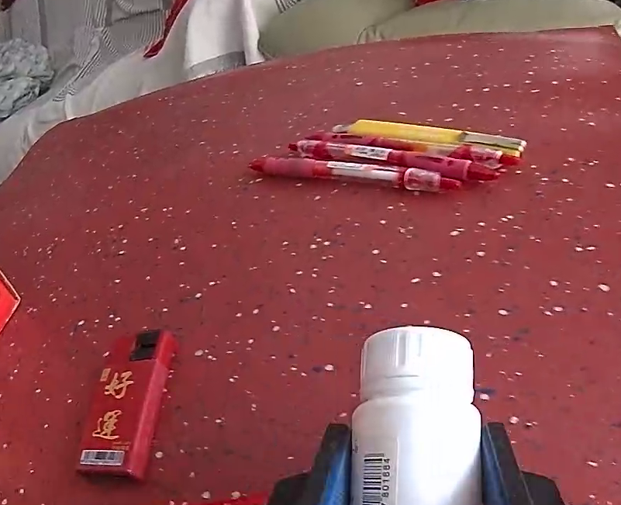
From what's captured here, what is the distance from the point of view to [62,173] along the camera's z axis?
47.0 centimetres

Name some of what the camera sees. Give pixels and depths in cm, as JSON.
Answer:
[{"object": "white pill bottle", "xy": [415, 450], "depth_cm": 9.0}, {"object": "beige armchair", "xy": [520, 15], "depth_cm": 72.6}, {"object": "red speckled table", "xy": [567, 265], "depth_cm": 17.6}]

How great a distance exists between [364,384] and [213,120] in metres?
0.353

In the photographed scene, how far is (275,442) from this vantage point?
158mm

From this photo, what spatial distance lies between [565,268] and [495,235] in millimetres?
37

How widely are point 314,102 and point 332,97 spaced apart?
0.015 m

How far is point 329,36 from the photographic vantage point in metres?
0.860

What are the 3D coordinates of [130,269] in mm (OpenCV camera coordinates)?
(-109, 7, 273)

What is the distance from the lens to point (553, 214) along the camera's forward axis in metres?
0.201

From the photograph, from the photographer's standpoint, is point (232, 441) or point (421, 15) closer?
point (232, 441)

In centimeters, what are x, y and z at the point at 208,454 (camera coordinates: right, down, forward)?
(-4.0, 7.2, 16.3)

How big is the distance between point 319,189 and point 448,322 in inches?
4.88

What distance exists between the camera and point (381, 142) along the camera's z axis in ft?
0.897

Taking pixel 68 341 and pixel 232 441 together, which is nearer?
pixel 232 441

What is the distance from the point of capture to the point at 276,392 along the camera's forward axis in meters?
0.174

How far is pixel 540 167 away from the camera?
0.758 ft

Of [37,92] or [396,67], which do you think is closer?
[396,67]

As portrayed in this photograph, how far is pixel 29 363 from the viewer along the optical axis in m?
0.243
